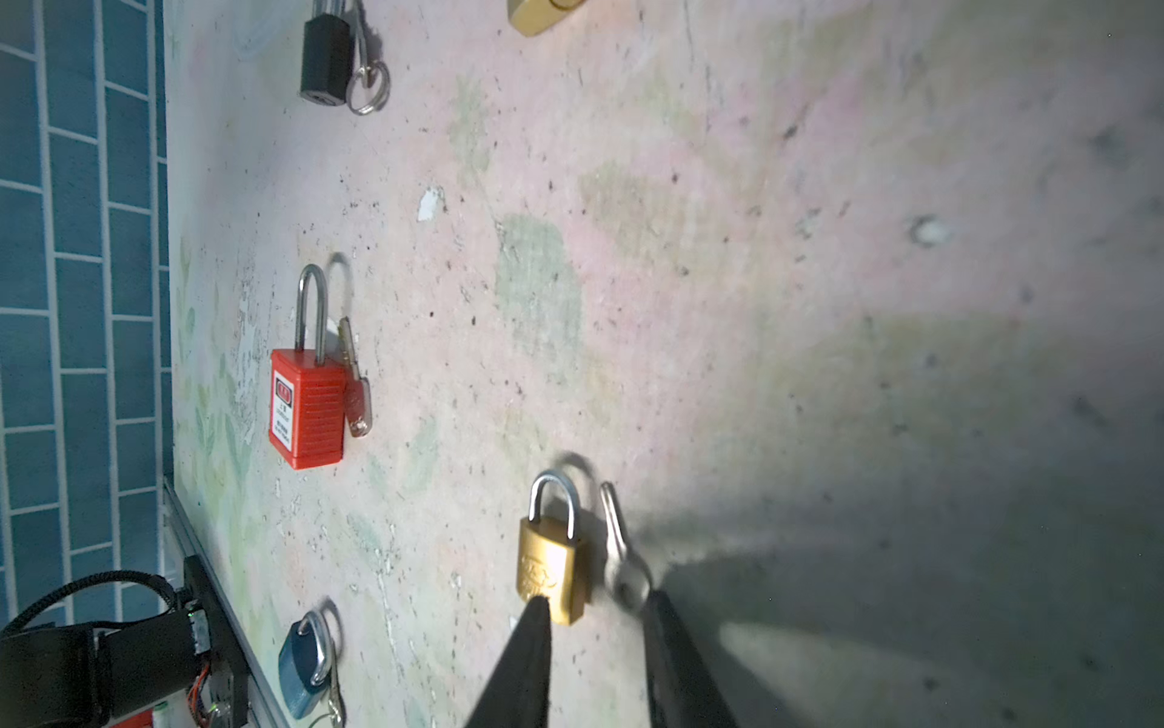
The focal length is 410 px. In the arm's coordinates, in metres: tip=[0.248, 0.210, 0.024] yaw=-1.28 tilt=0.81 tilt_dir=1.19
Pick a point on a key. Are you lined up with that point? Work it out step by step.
Key: at (620, 554)
Going straight down, the gripper lands at: (617, 595)
Gap right in the picture ≈ 0.001 m
Gap up in the picture ≈ 0.010 m
Picture right, in the arm's axes = (cos(yaw), sin(yaw)) = (cos(-1.28), sin(-1.28)) = (0.287, -0.958)
Picture up, in the arm's axes = (-sin(yaw), cos(yaw)) = (0.958, 0.287)
Move = gap right × picture right + gap up × picture up = 0.001 × (0.287, -0.958) + 0.010 × (0.958, 0.287) = (0.010, 0.002) m
Goal = tip + move = (0.248, 0.210) + (0.010, 0.002) = (0.258, 0.212) m
Length of the move = √(0.010² + 0.002²) = 0.010 m
Lined up (within 0.02 m)? 0.010 < 0.02, so yes
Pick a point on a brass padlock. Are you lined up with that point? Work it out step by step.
Brass padlock: at (552, 562)
Going straight down, the gripper lands at: (617, 595)
Gap right in the picture ≈ -0.015 m
Gap up in the picture ≈ 0.007 m
Picture right, in the arm's axes = (cos(yaw), sin(yaw)) = (cos(-1.28), sin(-1.28)) = (0.287, -0.958)
Picture up, in the arm's axes = (-sin(yaw), cos(yaw)) = (0.958, 0.287)
Move = gap right × picture right + gap up × picture up = -0.015 × (0.287, -0.958) + 0.007 × (0.958, 0.287) = (0.002, 0.016) m
Goal = tip + move = (0.248, 0.210) + (0.002, 0.016) = (0.250, 0.226) m
Length of the move = √(0.002² + 0.016²) = 0.016 m
Lined up (within 0.02 m)? 0.016 < 0.02, so yes
